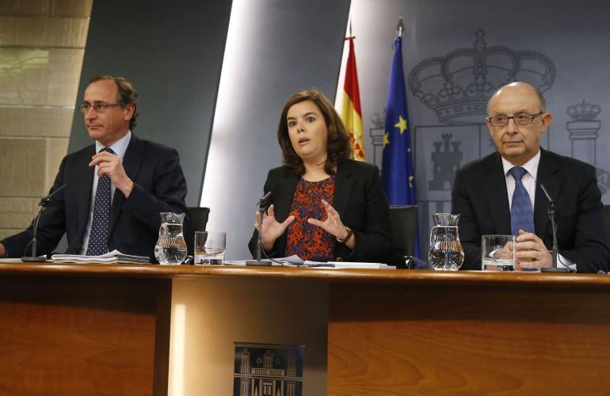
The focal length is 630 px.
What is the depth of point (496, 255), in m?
1.688
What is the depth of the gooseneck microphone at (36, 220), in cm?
186.2
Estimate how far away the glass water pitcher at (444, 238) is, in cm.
168.6
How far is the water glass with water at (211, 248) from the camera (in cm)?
176.5
